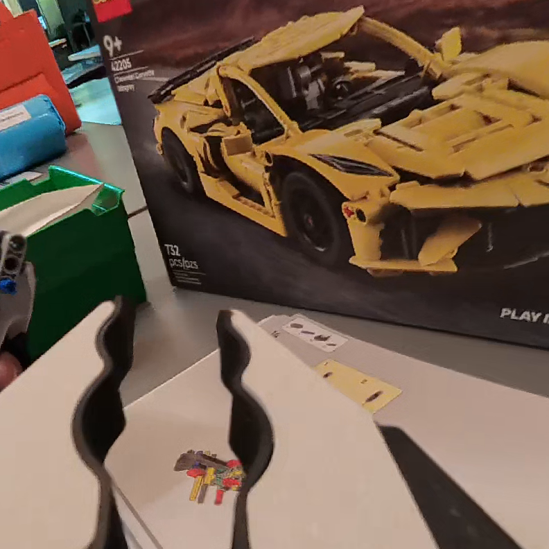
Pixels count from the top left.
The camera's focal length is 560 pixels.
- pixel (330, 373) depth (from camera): 355 mm.
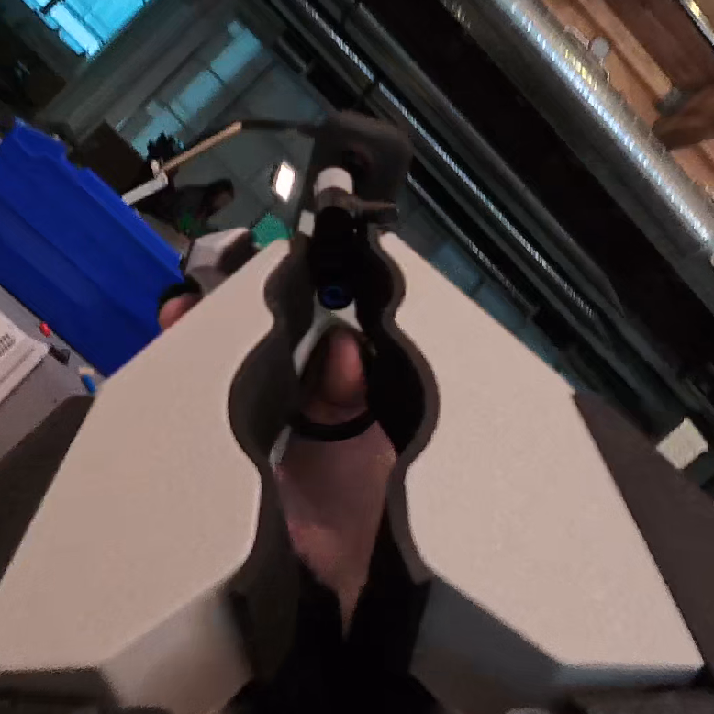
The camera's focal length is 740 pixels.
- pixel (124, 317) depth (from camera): 586 mm.
